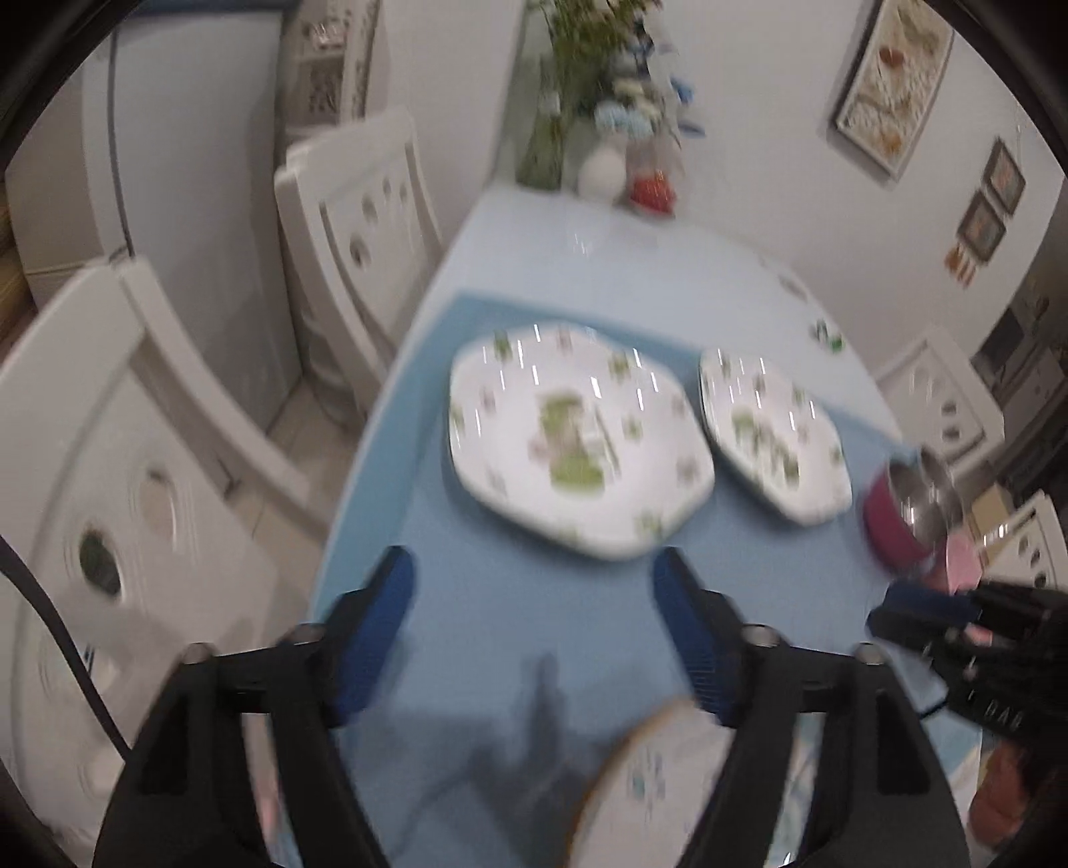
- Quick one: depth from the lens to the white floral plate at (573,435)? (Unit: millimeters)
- Close to 297 millimeters.
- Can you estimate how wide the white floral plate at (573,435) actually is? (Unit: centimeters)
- Best guess: 18.8 centimeters.
